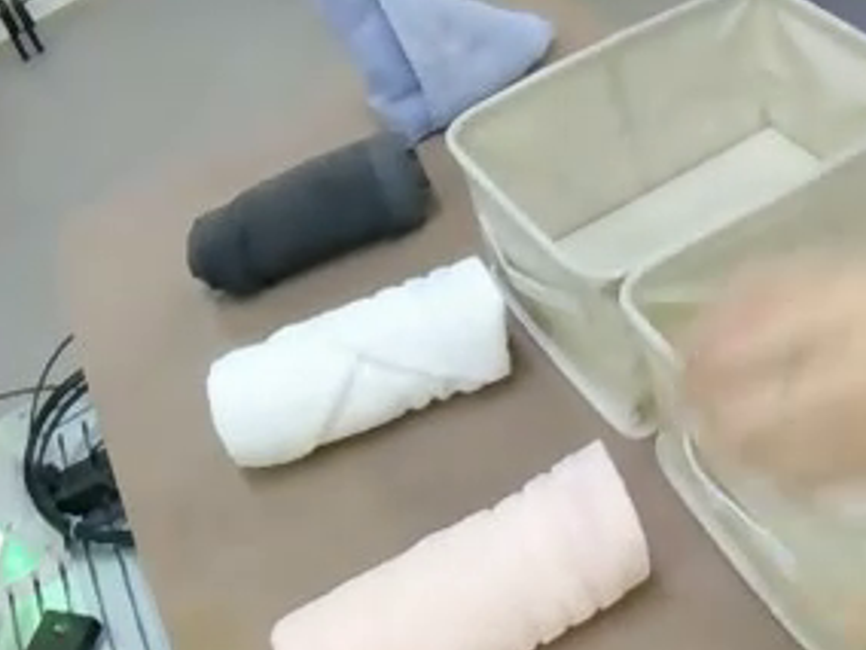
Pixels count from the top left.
Which has the larger distance to the camera, the white roll at (336, 373) or the pink roll at (498, 584)?
the white roll
Give me a length estimate for the white roll at (336, 373).
20.9 cm
I'd like to know the width of the white roll at (336, 373).
8.3 cm
